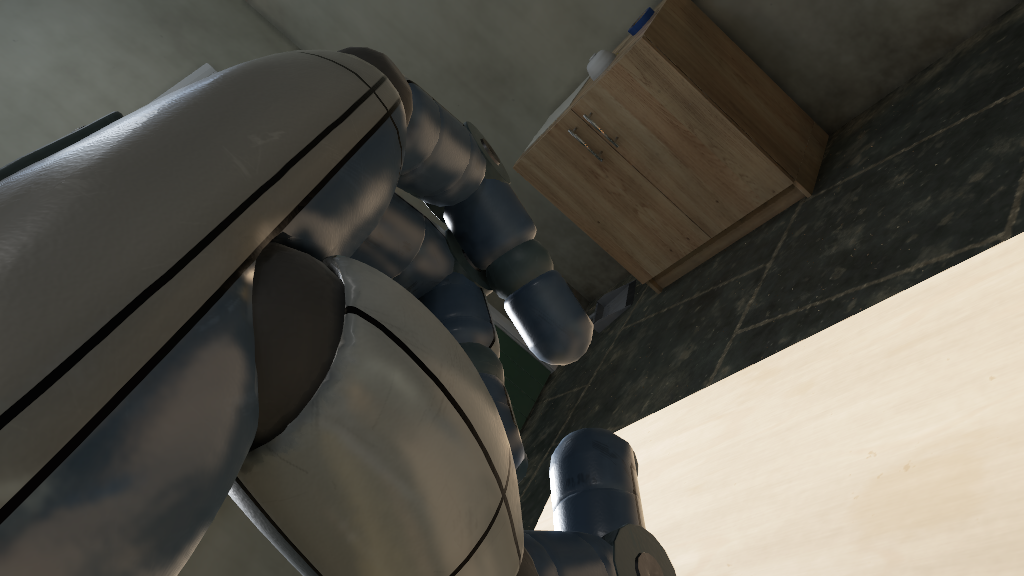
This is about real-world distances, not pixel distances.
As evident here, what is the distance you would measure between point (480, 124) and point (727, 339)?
1.685m

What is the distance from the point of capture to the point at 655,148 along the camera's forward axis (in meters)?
2.974

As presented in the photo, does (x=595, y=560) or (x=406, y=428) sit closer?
(x=406, y=428)

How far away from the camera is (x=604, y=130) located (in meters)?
3.013

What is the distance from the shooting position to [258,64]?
10.8 centimetres

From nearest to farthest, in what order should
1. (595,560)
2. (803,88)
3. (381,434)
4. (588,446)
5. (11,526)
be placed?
(11,526), (381,434), (595,560), (588,446), (803,88)

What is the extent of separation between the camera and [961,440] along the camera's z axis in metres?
0.466

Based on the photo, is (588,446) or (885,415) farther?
(885,415)

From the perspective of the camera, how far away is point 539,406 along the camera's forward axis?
12.130 ft

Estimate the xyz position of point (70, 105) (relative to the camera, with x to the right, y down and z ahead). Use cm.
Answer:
(-167.8, -69.4, 317.4)

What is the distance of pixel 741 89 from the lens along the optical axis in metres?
2.923

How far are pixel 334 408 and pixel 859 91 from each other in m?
3.238

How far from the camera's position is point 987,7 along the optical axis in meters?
2.641

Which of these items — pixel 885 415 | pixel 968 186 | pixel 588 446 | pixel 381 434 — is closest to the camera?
pixel 381 434

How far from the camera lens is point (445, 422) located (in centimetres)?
8.9

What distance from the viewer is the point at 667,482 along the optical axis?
70.4 cm

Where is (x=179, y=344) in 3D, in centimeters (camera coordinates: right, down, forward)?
(-2.7, 0.5, 6.9)

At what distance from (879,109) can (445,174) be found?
310.5 cm

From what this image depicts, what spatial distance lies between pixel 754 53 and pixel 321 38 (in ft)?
6.389

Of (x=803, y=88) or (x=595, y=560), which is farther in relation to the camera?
(x=803, y=88)

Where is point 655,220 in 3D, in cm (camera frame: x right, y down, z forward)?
(54.7, -25.7, 318.1)

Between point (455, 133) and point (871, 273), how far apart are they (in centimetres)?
223.9
